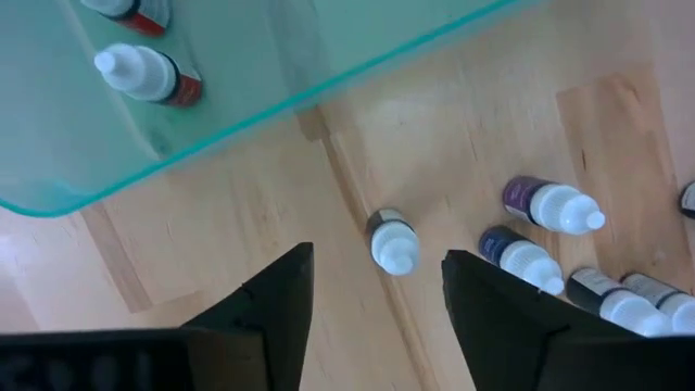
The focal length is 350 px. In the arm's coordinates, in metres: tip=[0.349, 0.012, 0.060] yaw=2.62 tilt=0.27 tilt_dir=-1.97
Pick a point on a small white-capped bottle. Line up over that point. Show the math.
Small white-capped bottle: at (389, 229)
Spot straight below the gripper: (381, 250)
Gap right in the image ≈ 0.004 m
Gap up in the image ≈ 0.006 m
Image right, in the arm's axes = (cos(yaw), sin(yaw)) = (cos(2.62), sin(2.62)) = (-0.867, 0.498)
Image up, in the arm's axes = (-sin(yaw), cos(yaw)) = (-0.498, -0.867)
Move = gap right · image right + gap up · image up = 0.004 · (-0.867, 0.498) + 0.006 · (-0.498, -0.867) = (-0.006, -0.003) m
New position = tip + move = (0.349, 0.012) + (-0.006, -0.003) = (0.343, 0.009) m
Length of the move = √((-0.006)² + (-0.003)²) = 0.007 m
Lined up to begin with (within 0.02 m)? 0.007 < 0.02, so yes
